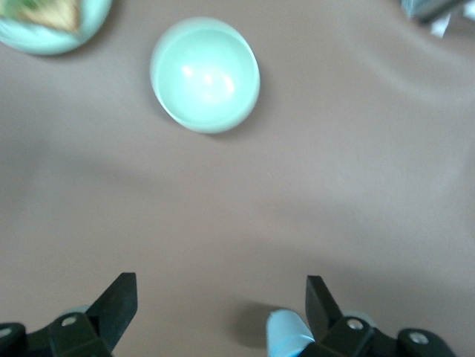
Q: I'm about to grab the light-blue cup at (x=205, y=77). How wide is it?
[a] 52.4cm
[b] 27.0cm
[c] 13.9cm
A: c
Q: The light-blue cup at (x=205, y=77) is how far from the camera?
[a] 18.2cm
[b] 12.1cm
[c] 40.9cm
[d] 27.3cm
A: c
